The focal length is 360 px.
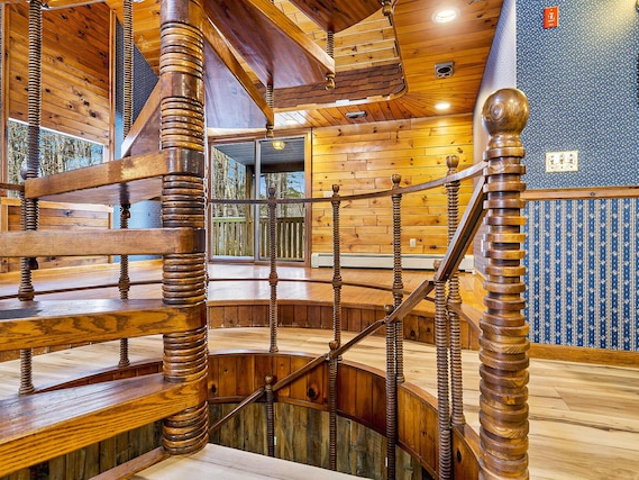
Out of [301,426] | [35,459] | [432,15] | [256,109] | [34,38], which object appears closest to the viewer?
[35,459]

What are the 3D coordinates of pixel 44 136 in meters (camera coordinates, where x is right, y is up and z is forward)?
(-3.47, 1.31, 4.64)

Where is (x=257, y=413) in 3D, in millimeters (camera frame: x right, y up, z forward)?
(-378, -1062, 2220)

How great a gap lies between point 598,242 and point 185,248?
2.13 meters

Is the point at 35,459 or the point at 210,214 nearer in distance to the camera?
the point at 35,459

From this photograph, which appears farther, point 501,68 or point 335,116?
point 335,116

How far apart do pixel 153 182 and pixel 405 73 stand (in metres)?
3.14

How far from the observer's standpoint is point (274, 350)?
84.6 inches

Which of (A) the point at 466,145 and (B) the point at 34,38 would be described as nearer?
(B) the point at 34,38

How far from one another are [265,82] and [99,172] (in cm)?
108

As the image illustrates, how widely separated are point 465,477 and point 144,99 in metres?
6.15

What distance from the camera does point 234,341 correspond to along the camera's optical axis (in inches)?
96.1

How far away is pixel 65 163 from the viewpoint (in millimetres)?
4982

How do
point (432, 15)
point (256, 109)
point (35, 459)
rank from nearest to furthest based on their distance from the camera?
point (35, 459) < point (256, 109) < point (432, 15)

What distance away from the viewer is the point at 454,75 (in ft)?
11.5

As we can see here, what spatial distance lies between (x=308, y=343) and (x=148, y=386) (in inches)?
62.3

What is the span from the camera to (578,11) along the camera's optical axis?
1.94 meters

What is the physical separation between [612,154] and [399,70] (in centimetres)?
319

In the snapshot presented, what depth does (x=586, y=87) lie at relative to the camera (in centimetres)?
193

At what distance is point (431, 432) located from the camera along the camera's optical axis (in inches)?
55.6

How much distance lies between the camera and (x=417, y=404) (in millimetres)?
1509

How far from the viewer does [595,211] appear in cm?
193

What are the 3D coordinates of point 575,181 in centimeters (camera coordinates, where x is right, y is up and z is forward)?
(142, 32, 196)
